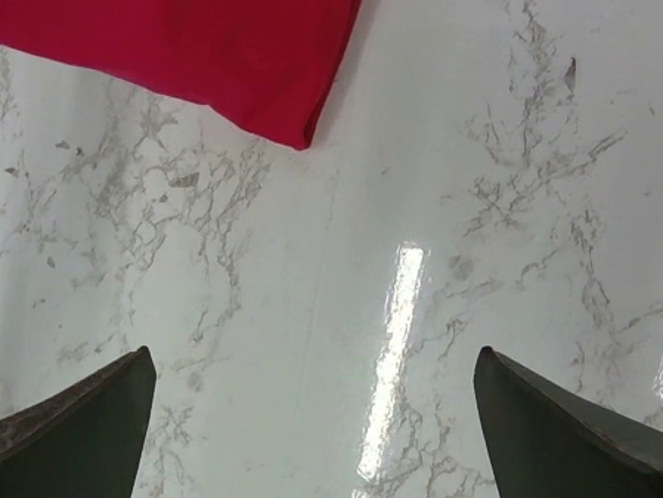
In three-dimensional space, how far apart are the point at column 242, row 314 and the point at column 270, row 117?
Answer: Roughly 0.122m
depth from camera for the point at column 270, row 117
Answer: Roughly 0.333m
Camera distance of the point at column 242, row 314?
Answer: Roughly 0.365m
Find the depth of the point at column 533, row 312.
Answer: Roughly 0.285m
For this image, determine the depth of the point at column 375, row 37.
Answer: Roughly 0.327m
Tell me the distance from the viewpoint to the point at column 337, row 473.
Answer: Roughly 0.332m
